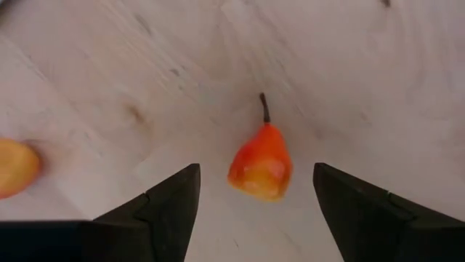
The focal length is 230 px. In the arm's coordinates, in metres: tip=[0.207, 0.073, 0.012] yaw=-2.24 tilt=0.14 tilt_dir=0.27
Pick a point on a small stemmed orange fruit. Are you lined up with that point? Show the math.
Small stemmed orange fruit: at (260, 169)
Going straight down, the gripper lands at: (256, 167)
Error right in the picture ≈ 0.002 m
Error up in the picture ≈ -0.001 m
Picture right, in the arm's axes = (cos(yaw), sin(yaw)) = (cos(-2.24), sin(-2.24)) = (-0.620, -0.784)
Picture up, in the arm's axes = (-sin(yaw), cos(yaw)) = (0.784, -0.620)
Move = error right * picture right + error up * picture up = 0.002 * (-0.620, -0.784) + (-0.001) * (0.784, -0.620) = (-0.002, -0.001) m
Goal = tip + move = (0.207, 0.073) + (-0.002, -0.001) = (0.205, 0.072) m
Distance to move = sqrt((-0.002)^2 + (-0.001)^2) = 0.002 m
Lined up (within 0.02 m)? 0.002 < 0.02, so yes
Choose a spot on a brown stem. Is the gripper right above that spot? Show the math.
Brown stem: at (267, 120)
Going straight down, the gripper lands at: (256, 167)
Error right in the picture ≈ 0.004 m
Error up in the picture ≈ 0.019 m
Picture right, in the arm's axes = (cos(yaw), sin(yaw)) = (cos(-2.24), sin(-2.24)) = (-0.620, -0.784)
Picture up, in the arm's axes = (-sin(yaw), cos(yaw)) = (0.784, -0.620)
Move = error right * picture right + error up * picture up = 0.004 * (-0.620, -0.784) + 0.019 * (0.784, -0.620) = (0.012, -0.015) m
Goal = tip + move = (0.207, 0.073) + (0.012, -0.015) = (0.219, 0.058) m
Distance to move = sqrt(0.012^2 + (-0.015)^2) = 0.019 m
Lined up (within 0.02 m)? 0.019 < 0.02, so yes
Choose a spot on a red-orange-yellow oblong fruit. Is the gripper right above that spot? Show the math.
Red-orange-yellow oblong fruit: at (19, 162)
Going straight down, the gripper lands at: (256, 167)
Error right in the picture ≈ -0.125 m
Error up in the picture ≈ -0.002 m
Picture right, in the arm's axes = (cos(yaw), sin(yaw)) = (cos(-2.24), sin(-2.24)) = (-0.620, -0.784)
Picture up, in the arm's axes = (-sin(yaw), cos(yaw)) = (0.784, -0.620)
Move = error right * picture right + error up * picture up = -0.125 * (-0.620, -0.784) + (-0.002) * (0.784, -0.620) = (0.076, 0.099) m
Goal = tip + move = (0.207, 0.073) + (0.076, 0.099) = (0.283, 0.172) m
Distance to move = sqrt(0.076^2 + 0.099^2) = 0.125 m
Lined up (within 0.02 m)? 0.125 >= 0.02, so no
